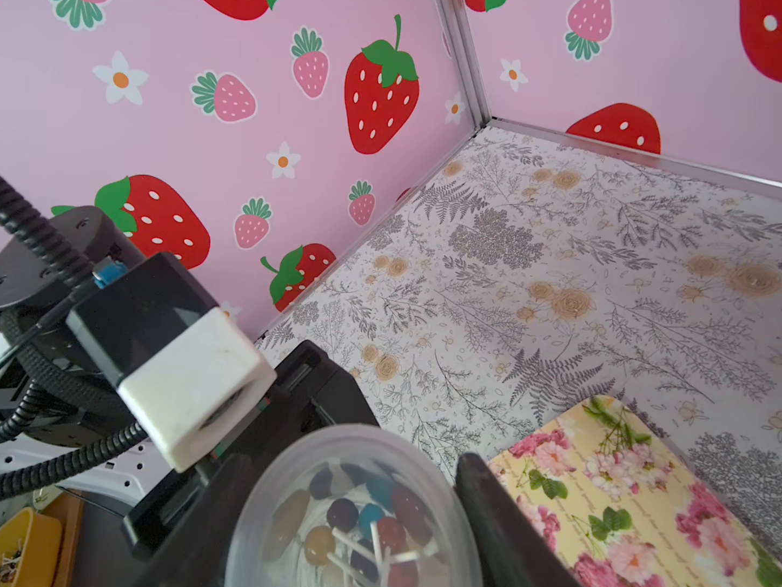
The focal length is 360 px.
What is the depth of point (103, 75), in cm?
49.7
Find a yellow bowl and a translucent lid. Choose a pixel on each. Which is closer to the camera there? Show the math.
Yellow bowl: pixel (31, 532), depth: about 62.1 cm
Translucent lid: pixel (312, 552), depth: about 8.3 cm
Comparison: 8.3 < 62.1
Closer: translucent lid
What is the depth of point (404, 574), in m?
0.078
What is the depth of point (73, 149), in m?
0.517
